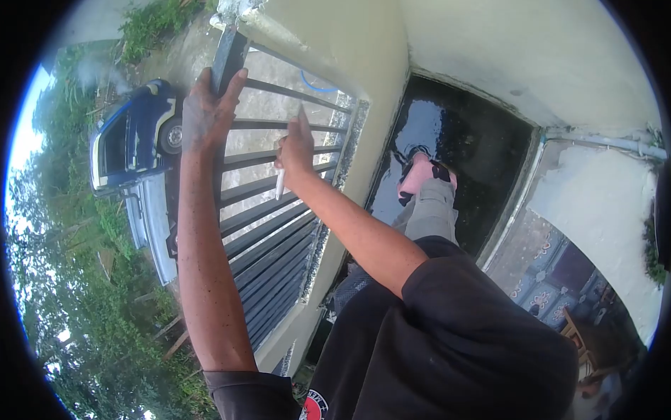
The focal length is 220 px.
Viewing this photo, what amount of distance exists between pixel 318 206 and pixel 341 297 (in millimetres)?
204

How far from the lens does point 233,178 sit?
2.936 metres

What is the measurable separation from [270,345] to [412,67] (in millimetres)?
1730

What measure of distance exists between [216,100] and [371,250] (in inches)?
11.94

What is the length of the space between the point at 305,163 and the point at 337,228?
0.118 m

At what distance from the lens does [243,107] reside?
2467 millimetres

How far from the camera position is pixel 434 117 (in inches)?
49.13

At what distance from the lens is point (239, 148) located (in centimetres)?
267.8

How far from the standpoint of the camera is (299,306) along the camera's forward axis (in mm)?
1120

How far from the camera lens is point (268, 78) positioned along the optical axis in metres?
2.222

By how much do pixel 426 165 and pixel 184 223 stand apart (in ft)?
3.827

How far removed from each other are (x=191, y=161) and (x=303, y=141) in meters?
0.201

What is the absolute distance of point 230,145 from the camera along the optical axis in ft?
9.203

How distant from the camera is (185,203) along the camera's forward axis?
0.672 feet

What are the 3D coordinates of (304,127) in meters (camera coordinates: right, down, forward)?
(-0.058, -0.152, 0.384)

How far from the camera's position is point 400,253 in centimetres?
30.9

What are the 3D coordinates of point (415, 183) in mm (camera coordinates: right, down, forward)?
(449, -148, 1168)

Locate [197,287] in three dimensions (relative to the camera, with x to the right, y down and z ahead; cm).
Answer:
(-15.3, 8.4, 19.4)
